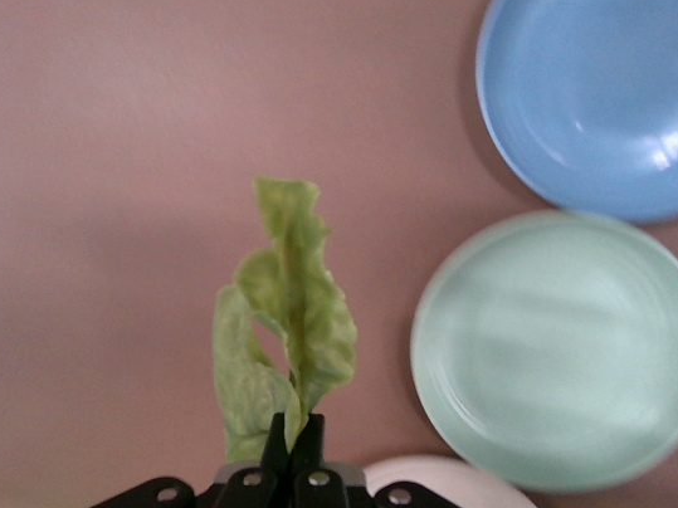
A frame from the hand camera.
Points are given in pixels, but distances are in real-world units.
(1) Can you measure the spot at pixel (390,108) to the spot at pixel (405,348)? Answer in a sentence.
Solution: The direct distance between the spot at pixel (390,108) and the spot at pixel (405,348) works out to 18.0 centimetres.
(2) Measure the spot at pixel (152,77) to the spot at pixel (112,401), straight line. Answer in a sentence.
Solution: distance from the spot at pixel (152,77) to the spot at pixel (112,401) is roughly 27.3 centimetres
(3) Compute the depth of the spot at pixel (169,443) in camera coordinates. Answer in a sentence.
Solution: Seen from the camera, the spot at pixel (169,443) lies at a depth of 40.9 centimetres.
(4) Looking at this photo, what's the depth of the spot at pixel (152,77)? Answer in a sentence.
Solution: The spot at pixel (152,77) is at a depth of 38.0 centimetres.
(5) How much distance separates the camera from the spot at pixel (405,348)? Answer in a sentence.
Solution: In this image, the depth of the spot at pixel (405,348) is roughly 37.4 centimetres.
